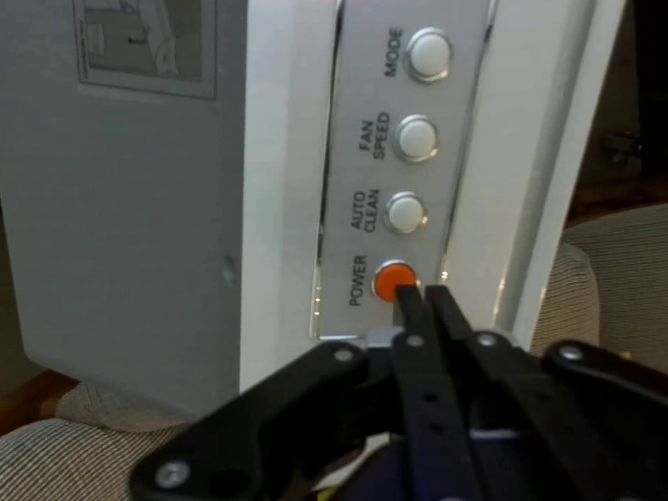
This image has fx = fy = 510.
Q: Please report the distance between the lens and pixel (3, 294). Reply in plain English.
A: It's about 111.2 cm away.
Q: What's the z-distance of pixel (181, 156) from the camera? Reply in plain English.
A: Around 18.5 cm.
Q: How far apart are pixel (181, 156) and pixel (3, 294) in real space, point to point? Reply in plain English.
A: approx 114.9 cm
Q: Is it pixel (552, 252) or pixel (416, 59) that's farther from the camera? Reply in plain English.
A: Pixel (552, 252) is more distant.
